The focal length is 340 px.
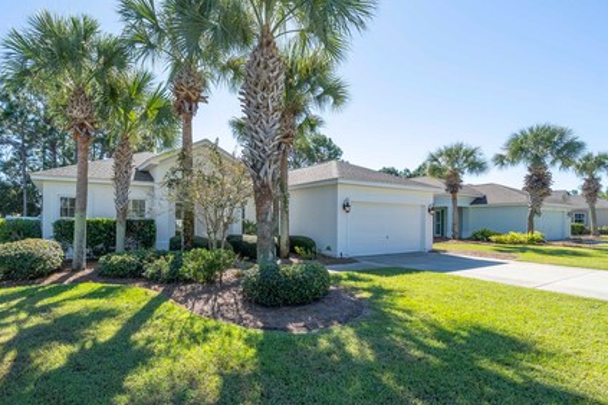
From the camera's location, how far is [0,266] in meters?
7.69

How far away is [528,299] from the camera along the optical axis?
8.17 metres

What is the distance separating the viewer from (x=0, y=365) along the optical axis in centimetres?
350

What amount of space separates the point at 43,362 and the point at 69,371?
49 centimetres

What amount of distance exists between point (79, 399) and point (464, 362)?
14.7 ft

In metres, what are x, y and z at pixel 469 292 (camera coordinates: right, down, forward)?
(3.81, 2.18, 8.68)

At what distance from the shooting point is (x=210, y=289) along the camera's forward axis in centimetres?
776

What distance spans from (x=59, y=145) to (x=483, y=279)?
34064 millimetres

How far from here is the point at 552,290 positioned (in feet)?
30.2

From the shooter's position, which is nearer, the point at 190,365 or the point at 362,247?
the point at 190,365

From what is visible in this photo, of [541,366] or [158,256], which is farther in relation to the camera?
[158,256]

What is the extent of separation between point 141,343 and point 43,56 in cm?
863

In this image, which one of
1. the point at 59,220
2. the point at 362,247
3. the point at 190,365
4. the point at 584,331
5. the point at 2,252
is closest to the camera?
the point at 190,365

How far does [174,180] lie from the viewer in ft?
36.5

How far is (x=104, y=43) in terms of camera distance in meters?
9.19

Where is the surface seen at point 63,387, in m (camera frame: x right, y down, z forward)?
(-2.60, 2.00, 3.17)

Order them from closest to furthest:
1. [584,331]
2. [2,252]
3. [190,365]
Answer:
[190,365] < [584,331] < [2,252]

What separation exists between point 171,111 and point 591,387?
1227 cm

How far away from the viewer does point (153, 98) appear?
11.5 m

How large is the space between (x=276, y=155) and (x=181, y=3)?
4330 millimetres

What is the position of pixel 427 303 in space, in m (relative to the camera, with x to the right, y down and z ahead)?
(2.47, 2.14, 7.42)

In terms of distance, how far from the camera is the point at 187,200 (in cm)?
1067

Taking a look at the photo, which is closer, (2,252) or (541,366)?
(541,366)
